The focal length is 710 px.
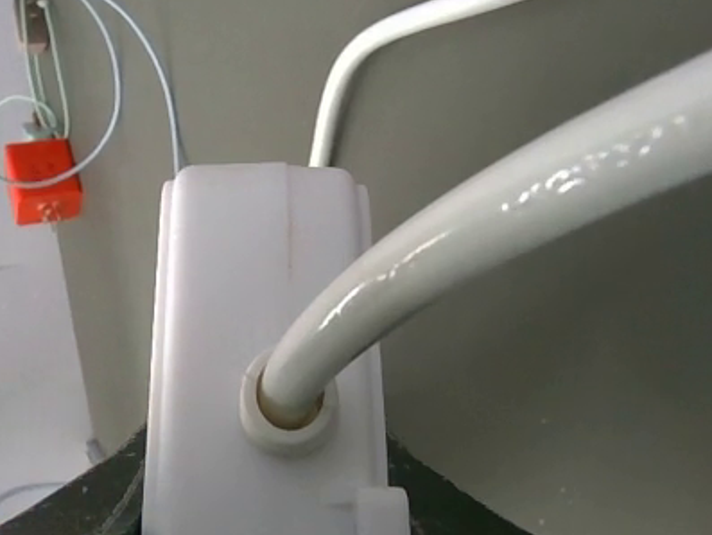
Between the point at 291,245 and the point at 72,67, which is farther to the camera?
the point at 72,67

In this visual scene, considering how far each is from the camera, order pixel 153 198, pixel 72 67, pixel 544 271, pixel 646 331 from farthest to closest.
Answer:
pixel 72 67, pixel 153 198, pixel 544 271, pixel 646 331

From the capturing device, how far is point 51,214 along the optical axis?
25.87 inches

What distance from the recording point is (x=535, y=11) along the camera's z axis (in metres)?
0.175

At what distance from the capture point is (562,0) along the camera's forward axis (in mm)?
168

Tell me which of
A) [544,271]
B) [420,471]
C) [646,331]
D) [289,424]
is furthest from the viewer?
[544,271]

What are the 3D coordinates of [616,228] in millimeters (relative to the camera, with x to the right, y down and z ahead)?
(59, -8, 166)

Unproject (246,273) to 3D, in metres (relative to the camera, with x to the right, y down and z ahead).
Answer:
(-0.015, 0.001, 0.095)

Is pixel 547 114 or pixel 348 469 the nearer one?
pixel 348 469

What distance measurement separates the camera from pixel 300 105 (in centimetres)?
27.7

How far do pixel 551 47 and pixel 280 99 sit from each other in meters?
0.140

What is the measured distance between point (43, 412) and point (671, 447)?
910mm

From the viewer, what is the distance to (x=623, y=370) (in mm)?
171

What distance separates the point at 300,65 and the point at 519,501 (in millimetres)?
173

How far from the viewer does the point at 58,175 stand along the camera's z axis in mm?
643

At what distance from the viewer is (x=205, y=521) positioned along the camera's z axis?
0.080 m

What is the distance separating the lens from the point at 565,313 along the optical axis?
0.598 ft

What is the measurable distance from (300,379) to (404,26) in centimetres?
15.7

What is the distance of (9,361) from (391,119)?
817 millimetres

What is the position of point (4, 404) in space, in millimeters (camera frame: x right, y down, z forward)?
(-467, 181, 881)

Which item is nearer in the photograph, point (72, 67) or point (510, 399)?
point (510, 399)

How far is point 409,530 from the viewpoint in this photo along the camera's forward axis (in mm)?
82
